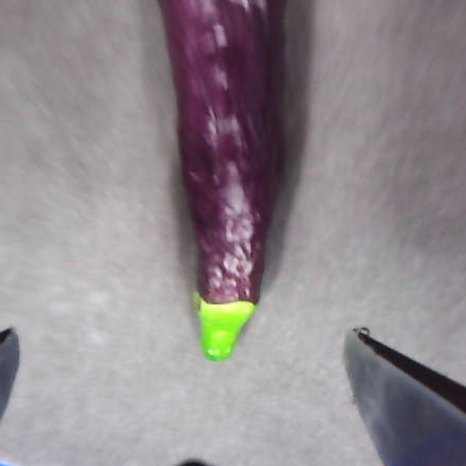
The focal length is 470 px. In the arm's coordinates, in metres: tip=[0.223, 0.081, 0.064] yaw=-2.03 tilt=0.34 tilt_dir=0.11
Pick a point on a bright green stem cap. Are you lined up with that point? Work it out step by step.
Bright green stem cap: pixel (222, 319)
Going straight down, the gripper lands at: (204, 315)
Error right in the picture ≈ 0.006 m
Error up in the picture ≈ -0.001 m
Picture right, in the arm's axes = (cos(yaw), sin(yaw)) = (cos(-2.03), sin(-2.03)) = (-0.443, -0.896)
Picture up, in the arm's axes = (-sin(yaw), cos(yaw)) = (0.896, -0.443)
Move = error right * picture right + error up * picture up = 0.006 * (-0.443, -0.896) + (-0.001) * (0.896, -0.443) = (-0.004, -0.005) m
Target = tip + move = (0.223, 0.081) + (-0.004, -0.005) = (0.219, 0.076) m
Length of the move = sqrt((-0.004)^2 + (-0.005)^2) = 0.006 m
Lined up (within 0.02 m)? 0.006 < 0.02, so yes
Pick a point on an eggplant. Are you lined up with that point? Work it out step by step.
Eggplant: pixel (224, 42)
Going straight down, the gripper lands at: (204, 315)
Error right in the picture ≈ 0.007 m
Error up in the picture ≈ 0.087 m
Picture right, in the arm's axes = (cos(yaw), sin(yaw)) = (cos(-2.03), sin(-2.03)) = (-0.443, -0.896)
Picture up, in the arm's axes = (-sin(yaw), cos(yaw)) = (0.896, -0.443)
Move = error right * picture right + error up * picture up = 0.007 * (-0.443, -0.896) + 0.087 * (0.896, -0.443) = (0.075, -0.045) m
Target = tip + move = (0.223, 0.081) + (0.075, -0.045) = (0.298, 0.036) m
Length of the move = sqrt(0.075^2 + (-0.045)^2) = 0.087 m
Lined up (within 0.02 m)? 0.087 >= 0.02, so no
